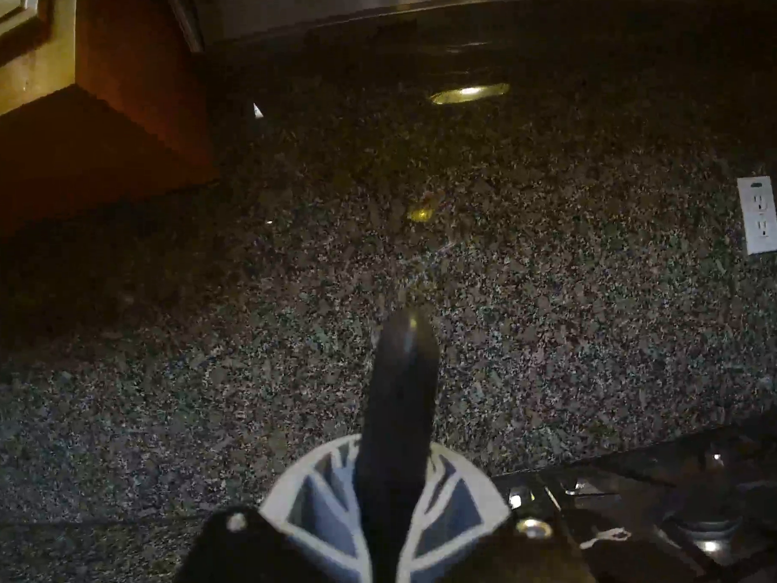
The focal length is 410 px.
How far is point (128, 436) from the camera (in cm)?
56.2
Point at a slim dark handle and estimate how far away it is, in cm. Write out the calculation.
Position in the image: (391, 462)
Edges: (358, 456), (426, 466)
Apparent span = √((426 - 358)² + (466 - 456)²) = 69 px
True span ≈ 1.7 cm
Distance from the camera = focal length · true span / apparent span = 410 · 1.7 / 69 = 10.1 cm
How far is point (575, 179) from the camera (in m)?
0.526
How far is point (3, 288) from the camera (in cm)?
54.5
